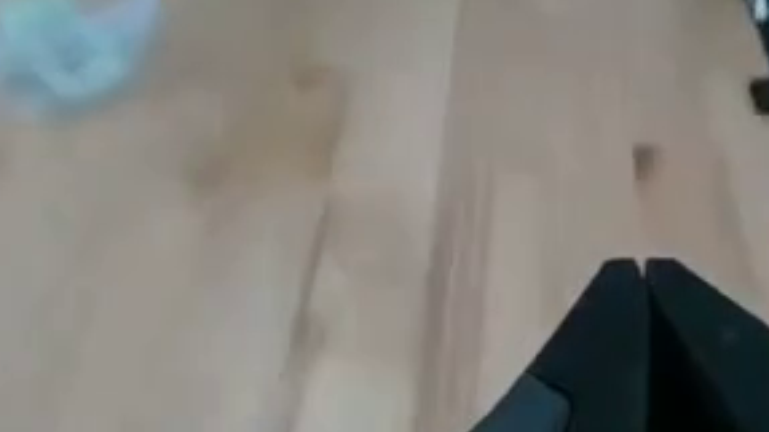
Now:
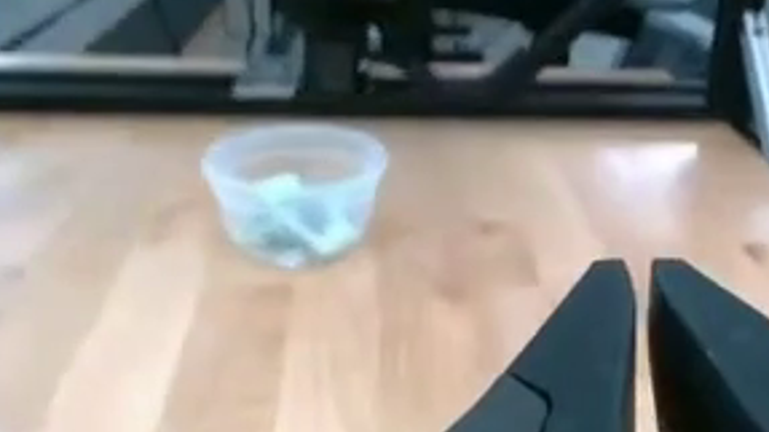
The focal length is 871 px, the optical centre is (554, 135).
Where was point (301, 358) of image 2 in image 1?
out of view
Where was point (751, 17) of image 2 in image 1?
out of view
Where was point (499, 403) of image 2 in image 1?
on the gripper
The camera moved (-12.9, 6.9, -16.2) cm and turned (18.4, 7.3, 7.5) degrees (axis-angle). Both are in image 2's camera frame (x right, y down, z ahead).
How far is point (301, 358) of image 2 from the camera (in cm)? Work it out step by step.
In image 1: out of view, so can't triangulate
Depth ≈ 42.0 cm
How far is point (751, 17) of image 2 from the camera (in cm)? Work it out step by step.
In image 1: out of view, so can't triangulate
Depth ≈ 77.7 cm
